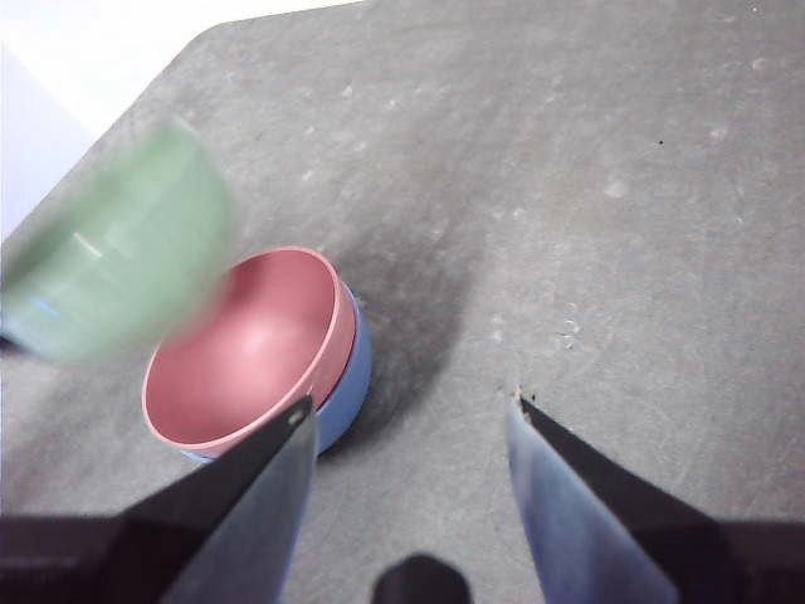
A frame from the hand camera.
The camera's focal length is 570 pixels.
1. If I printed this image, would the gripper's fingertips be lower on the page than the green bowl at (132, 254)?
yes
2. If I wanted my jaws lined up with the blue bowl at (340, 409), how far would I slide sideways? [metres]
left: 0.043 metres
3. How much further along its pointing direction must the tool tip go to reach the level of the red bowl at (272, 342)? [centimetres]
28.4 centimetres
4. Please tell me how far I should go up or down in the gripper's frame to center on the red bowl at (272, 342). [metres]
down: 0.118 metres
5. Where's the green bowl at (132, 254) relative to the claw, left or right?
left
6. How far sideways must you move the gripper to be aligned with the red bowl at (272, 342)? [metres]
left: 0.108 metres
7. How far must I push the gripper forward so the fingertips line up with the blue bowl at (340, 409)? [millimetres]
181 millimetres
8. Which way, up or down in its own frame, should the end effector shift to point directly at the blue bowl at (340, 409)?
down
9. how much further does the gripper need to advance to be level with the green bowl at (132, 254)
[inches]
6.0 inches
